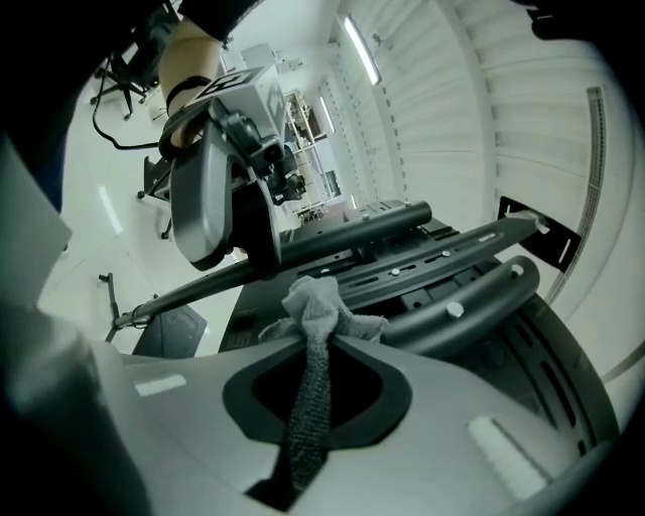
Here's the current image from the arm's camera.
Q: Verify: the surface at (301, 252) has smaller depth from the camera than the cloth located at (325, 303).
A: No.
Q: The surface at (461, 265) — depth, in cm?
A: 17.3 centimeters.
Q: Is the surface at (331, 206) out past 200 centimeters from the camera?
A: Yes.
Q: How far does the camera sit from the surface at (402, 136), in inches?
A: 74.2 inches.
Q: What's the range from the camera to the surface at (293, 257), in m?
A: 0.279 meters.
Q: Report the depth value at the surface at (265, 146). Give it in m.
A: 0.120 meters.
